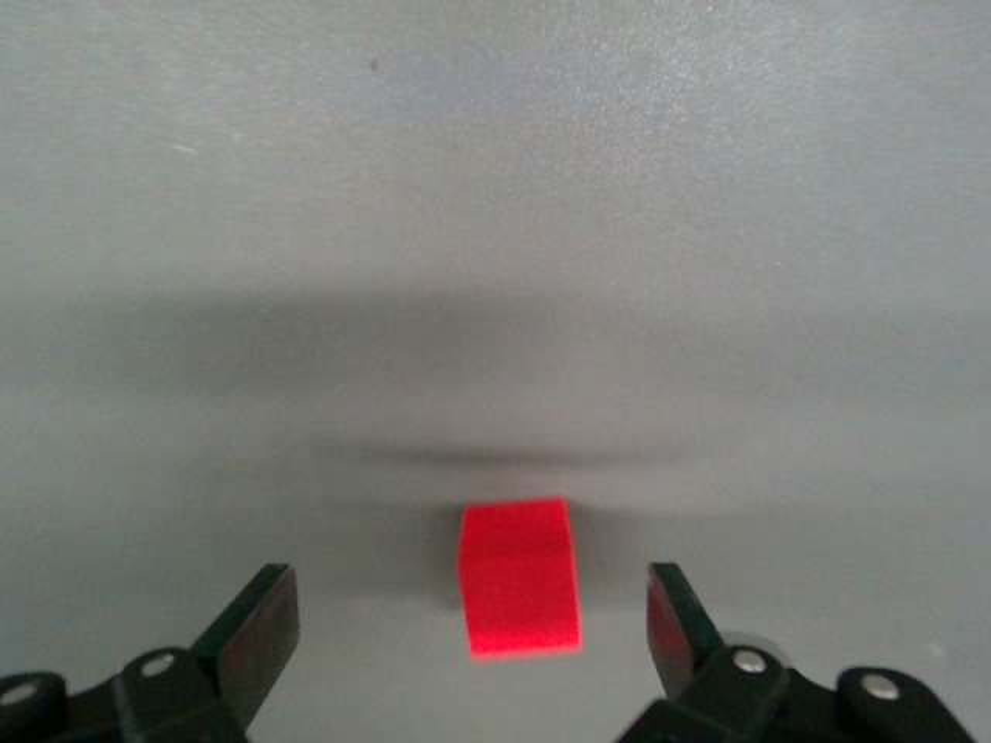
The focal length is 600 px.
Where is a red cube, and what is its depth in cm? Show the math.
Location: (514, 553)
Opposite edges: (509, 501), (525, 655)
Apparent size = √((525 − 509)² + (655 − 501)²) = 155 px
Real size ≈ 4.9 cm
Depth = focal length × real size ÷ apparent size = 600 × 4.9 ÷ 155 = 19.0 cm
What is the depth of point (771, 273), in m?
0.188
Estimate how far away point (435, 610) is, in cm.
22.0
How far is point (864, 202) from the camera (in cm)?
18.3
